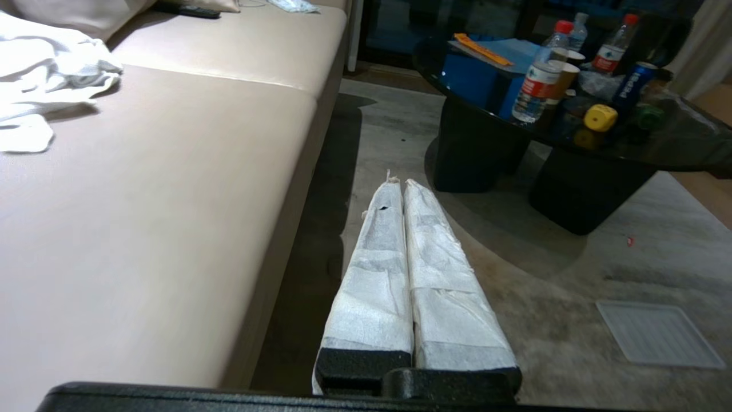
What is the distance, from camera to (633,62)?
110.2cm

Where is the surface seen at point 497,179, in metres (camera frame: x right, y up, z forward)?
(0.520, 0.132, 1.457)

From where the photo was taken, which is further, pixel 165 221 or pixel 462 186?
pixel 462 186

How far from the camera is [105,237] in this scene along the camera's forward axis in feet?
1.35

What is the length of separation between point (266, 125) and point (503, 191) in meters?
1.02

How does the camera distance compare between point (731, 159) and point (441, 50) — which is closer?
point (731, 159)

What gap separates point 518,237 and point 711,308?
22.90 inches

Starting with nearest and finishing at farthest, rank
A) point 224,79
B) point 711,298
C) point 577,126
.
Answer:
point 224,79 < point 577,126 < point 711,298

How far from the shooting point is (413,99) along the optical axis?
194.8 centimetres

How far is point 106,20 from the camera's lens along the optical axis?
836mm

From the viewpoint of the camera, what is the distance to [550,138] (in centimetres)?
82.3

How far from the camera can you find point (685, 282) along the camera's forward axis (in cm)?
118.4

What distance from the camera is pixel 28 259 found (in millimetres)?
379

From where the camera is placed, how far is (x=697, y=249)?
1.34m

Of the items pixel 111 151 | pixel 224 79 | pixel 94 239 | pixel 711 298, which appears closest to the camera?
pixel 94 239

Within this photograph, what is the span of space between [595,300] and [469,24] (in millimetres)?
1775

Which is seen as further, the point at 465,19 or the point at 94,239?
the point at 465,19

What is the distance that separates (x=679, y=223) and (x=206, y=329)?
1.77 m

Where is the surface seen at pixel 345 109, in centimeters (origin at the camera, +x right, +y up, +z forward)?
(-9.3, 48.4, 172.5)

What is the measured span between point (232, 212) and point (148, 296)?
0.15m

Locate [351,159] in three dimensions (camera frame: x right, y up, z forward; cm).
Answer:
(-5.2, 20.8, 142.7)

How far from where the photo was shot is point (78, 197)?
0.45 meters

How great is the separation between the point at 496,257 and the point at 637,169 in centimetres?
47.6
